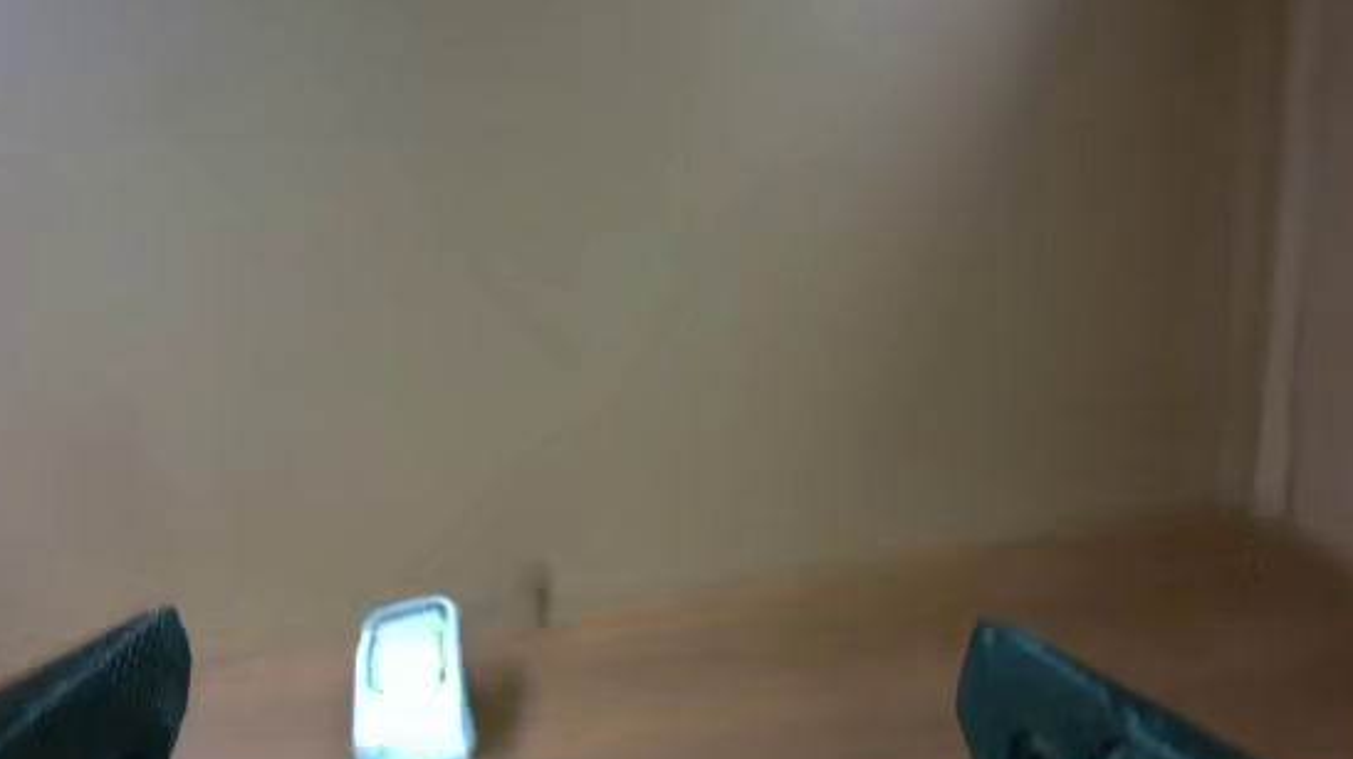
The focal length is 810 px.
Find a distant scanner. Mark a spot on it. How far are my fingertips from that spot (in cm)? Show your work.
Where the fingertips would meet: at (571, 653), depth: about 9.5 cm
Distant scanner: at (409, 695), depth: about 66.6 cm
Ahead = object depth - fingertip depth = 66.6 - 9.5 = 57.1 cm
Right of the fingertips: about -13.7 cm
Down from the fingertips: about 24.6 cm
Distance = sqrt(ahead^2 + right^2 + down^2) = sqrt(57.1^2 + (-13.7)^2 + 24.6^2) = 63.7 cm
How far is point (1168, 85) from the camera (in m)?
0.629
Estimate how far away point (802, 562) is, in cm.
80.1
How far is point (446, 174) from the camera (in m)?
0.677
